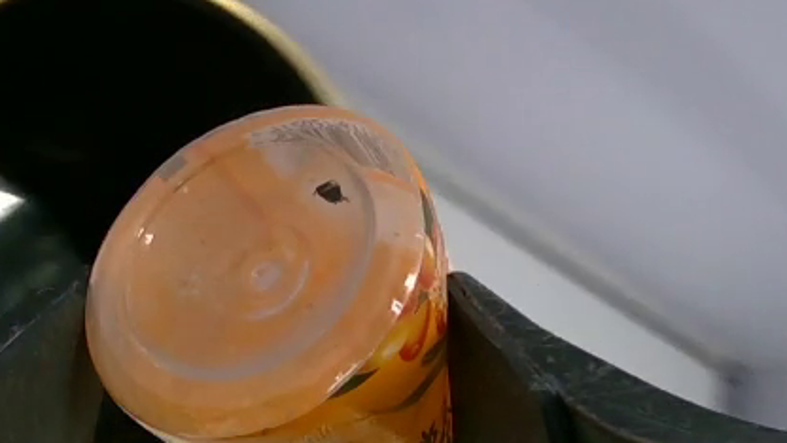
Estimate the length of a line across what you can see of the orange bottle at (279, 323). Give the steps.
Actual size: about 6.0 cm
Edges: (87, 336), (444, 313)
Apparent size = sqrt((444 - 87)^2 + (336 - 313)^2) = 358 px
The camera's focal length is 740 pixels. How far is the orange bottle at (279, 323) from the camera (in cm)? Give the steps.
Depth = focal length * actual size / apparent size = 740 * 6.0 / 358 = 12.4 cm
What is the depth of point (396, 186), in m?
0.123
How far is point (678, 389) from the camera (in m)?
0.921
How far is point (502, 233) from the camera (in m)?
0.830
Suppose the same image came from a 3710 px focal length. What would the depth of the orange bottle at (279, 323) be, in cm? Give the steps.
Depth = focal length * actual size / apparent size = 3710 * 6.0 / 358 = 62.2 cm
